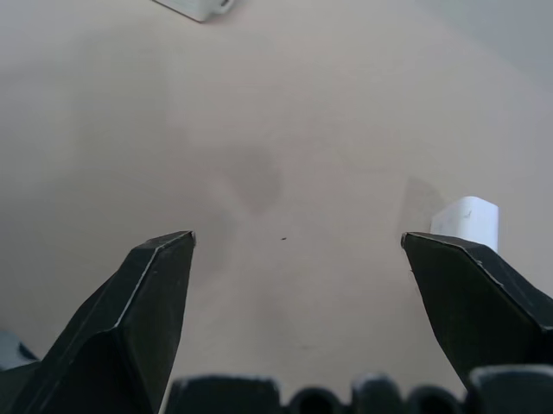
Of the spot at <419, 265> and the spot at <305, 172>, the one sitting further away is the spot at <305, 172>.
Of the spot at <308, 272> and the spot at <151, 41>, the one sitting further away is the spot at <151, 41>.
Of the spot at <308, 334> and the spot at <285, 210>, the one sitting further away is the spot at <285, 210>.
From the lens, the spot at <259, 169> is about 21 cm away.
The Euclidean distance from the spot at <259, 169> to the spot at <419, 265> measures 14 cm.
